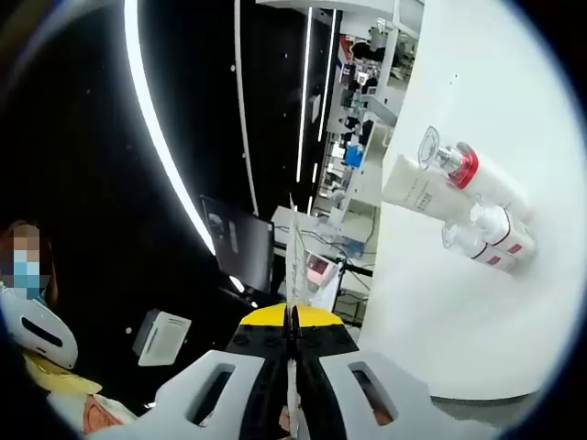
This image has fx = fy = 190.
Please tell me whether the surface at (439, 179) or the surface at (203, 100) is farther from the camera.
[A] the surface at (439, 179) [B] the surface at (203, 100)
B

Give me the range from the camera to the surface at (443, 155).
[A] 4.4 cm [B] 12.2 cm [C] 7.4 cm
B

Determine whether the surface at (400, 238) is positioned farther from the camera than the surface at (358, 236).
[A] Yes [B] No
B

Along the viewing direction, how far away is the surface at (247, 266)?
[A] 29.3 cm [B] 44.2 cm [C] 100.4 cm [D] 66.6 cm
C

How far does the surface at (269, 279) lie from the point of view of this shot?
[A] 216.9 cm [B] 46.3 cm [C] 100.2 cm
C

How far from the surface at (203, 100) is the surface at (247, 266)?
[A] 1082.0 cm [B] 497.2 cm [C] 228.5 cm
C

